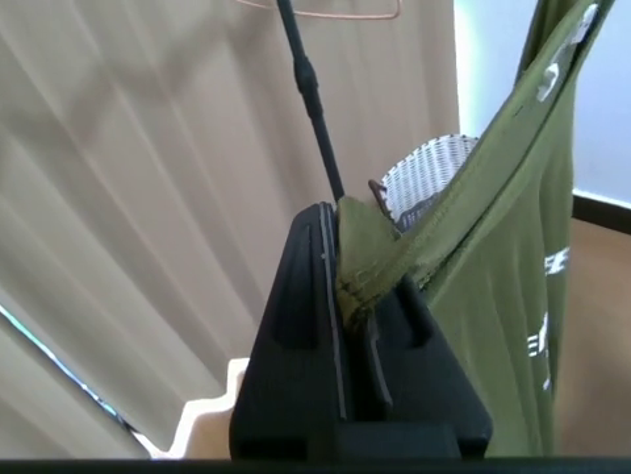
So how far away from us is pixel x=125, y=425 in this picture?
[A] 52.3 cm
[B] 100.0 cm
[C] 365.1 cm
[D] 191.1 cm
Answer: B
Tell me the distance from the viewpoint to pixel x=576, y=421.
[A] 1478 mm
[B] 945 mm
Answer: B
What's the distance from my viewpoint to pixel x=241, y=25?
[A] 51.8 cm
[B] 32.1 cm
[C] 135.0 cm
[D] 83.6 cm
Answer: D
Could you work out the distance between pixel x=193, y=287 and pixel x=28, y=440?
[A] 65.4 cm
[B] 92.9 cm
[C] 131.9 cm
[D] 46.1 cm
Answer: D
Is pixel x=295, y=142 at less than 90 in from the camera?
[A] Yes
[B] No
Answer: A
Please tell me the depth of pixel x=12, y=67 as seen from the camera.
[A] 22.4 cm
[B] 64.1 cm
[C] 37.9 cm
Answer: B
